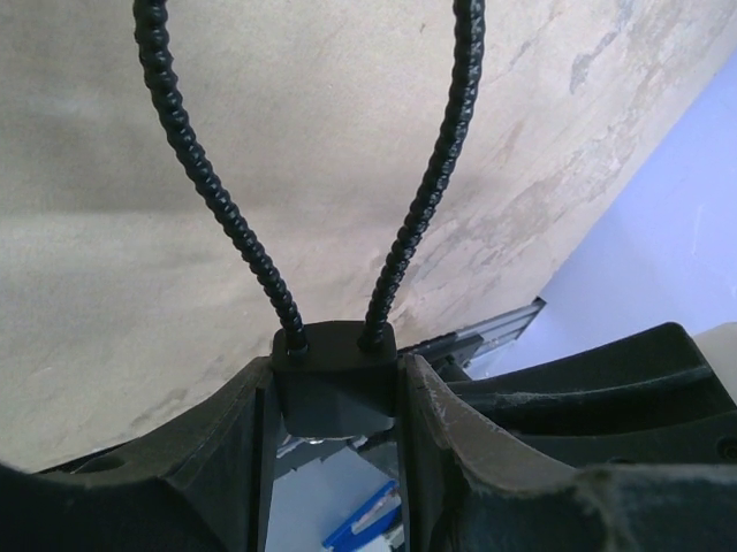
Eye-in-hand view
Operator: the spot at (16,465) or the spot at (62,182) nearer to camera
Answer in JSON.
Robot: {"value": "spot at (62,182)"}
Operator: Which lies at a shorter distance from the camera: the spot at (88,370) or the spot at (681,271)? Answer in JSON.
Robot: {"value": "spot at (88,370)"}
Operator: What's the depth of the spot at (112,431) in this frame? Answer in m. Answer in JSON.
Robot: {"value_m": 0.219}
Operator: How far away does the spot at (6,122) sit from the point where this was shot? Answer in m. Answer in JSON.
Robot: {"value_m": 0.112}
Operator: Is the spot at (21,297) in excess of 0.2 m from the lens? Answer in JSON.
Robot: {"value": false}
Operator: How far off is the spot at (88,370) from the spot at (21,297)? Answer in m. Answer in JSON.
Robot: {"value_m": 0.049}
